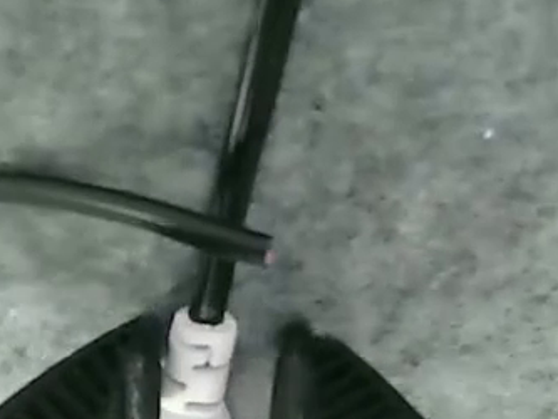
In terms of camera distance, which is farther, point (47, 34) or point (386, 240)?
point (386, 240)

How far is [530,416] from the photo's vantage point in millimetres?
139

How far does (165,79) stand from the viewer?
96 millimetres

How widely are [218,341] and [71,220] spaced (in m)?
0.029

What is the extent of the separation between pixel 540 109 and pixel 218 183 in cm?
4.4

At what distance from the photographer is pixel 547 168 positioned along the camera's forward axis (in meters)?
0.109

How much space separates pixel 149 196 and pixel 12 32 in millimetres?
29

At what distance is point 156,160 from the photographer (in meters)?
0.102

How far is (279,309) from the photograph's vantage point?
0.119 meters

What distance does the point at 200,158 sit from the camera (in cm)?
10.3

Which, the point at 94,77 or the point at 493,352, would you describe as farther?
the point at 493,352

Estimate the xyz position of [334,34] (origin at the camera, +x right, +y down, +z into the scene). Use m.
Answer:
(0.007, -0.022, 0.095)

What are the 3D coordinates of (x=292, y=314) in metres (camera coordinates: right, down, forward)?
(0.002, 0.017, 0.120)

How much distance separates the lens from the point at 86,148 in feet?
0.329

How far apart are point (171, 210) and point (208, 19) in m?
0.025

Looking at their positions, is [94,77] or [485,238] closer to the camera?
[94,77]

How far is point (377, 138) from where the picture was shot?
104 mm

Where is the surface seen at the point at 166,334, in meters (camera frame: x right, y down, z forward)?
(-0.018, 0.020, 0.118)

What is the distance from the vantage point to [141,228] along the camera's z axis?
10.2 centimetres

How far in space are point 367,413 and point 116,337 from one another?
1.53 inches
